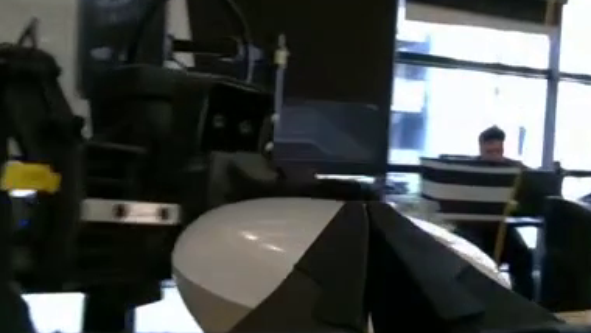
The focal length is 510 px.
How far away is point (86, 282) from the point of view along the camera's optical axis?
23.3 centimetres

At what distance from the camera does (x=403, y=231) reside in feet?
0.287

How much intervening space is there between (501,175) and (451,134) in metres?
1.252

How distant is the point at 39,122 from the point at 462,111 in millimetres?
3329

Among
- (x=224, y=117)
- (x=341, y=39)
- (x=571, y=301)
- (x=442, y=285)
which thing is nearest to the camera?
(x=442, y=285)

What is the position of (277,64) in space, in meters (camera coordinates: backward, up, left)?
(-1.302, 0.265, 0.045)

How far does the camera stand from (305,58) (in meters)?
3.079

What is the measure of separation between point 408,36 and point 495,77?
2.319 ft

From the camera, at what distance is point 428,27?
327.9 centimetres

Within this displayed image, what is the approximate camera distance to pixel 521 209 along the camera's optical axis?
2.234 metres

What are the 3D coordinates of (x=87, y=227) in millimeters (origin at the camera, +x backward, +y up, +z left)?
(-225, -26, 90)

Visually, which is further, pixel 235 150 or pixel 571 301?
pixel 571 301

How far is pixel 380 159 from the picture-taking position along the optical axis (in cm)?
325.5

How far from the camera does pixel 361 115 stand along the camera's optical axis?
126.07 inches

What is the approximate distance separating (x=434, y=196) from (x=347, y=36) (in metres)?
1.342

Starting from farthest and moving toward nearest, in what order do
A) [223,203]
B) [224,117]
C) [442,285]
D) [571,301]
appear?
[571,301] → [224,117] → [223,203] → [442,285]

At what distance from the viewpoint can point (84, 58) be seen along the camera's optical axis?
3.909 ft

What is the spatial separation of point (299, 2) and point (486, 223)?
1703 millimetres

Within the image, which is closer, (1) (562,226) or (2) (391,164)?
(1) (562,226)

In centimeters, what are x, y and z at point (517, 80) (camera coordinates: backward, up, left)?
(-346.9, 61.1, -157.1)

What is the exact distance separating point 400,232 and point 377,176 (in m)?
3.193

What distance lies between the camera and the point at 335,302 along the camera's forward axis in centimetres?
6.4

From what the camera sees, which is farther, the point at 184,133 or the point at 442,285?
the point at 184,133
